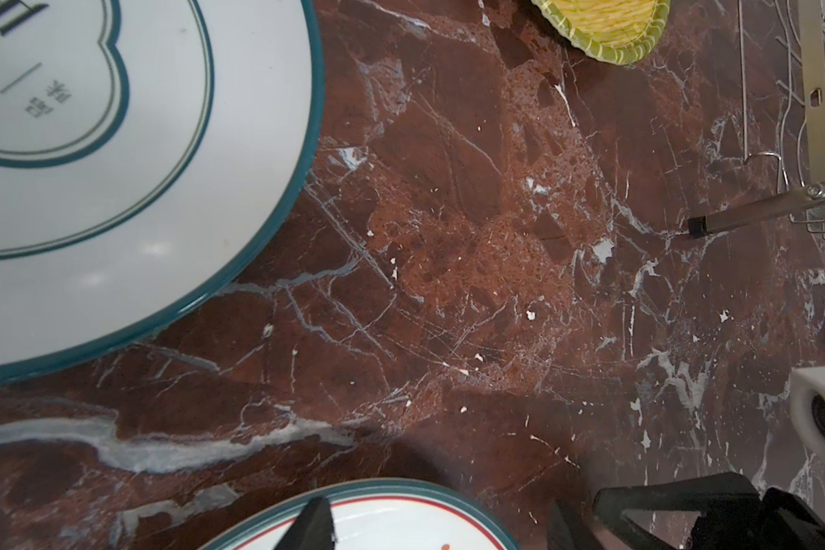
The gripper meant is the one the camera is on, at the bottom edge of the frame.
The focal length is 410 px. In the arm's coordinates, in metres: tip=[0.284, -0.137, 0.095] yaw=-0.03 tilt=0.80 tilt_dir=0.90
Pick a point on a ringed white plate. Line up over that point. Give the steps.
Ringed white plate: at (94, 75)
Where the gripper would land: (329, 452)
Offset right in the image ≈ -0.085 m
Offset up in the image ≈ 0.123 m
Image right, in the arm's axes = (cos(yaw), sin(yaw)) = (cos(-0.03), sin(-0.03)) = (1.000, -0.030)
Image up, in the arm's axes = (-sin(yaw), cos(yaw)) = (0.030, 1.000)
Move = offset right × image right + offset up × image up = -0.085 × (1.000, -0.030) + 0.123 × (0.030, 1.000) = (-0.081, 0.126) m
Goal = tip + move = (0.284, -0.137) + (-0.081, 0.126) = (0.203, -0.011) m
Distance to move = √((-0.081)² + 0.126²) = 0.150 m
Lined up before moving (within 0.02 m)? 0.150 ≥ 0.02, so no
